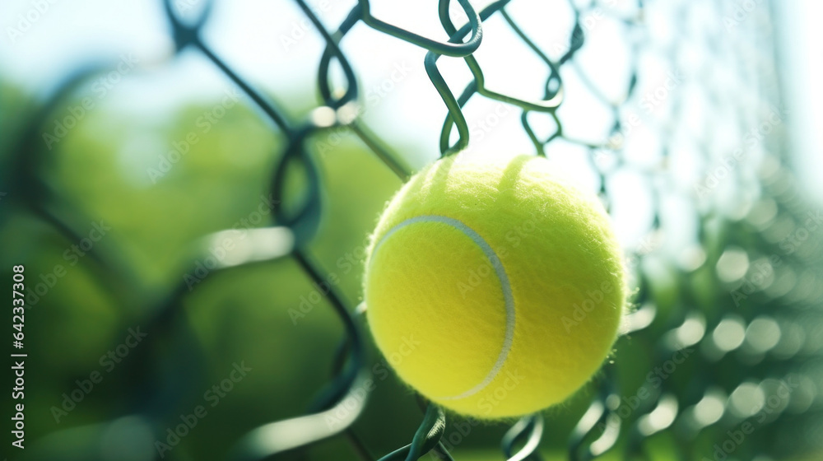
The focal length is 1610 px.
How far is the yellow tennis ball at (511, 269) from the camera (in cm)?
37.9
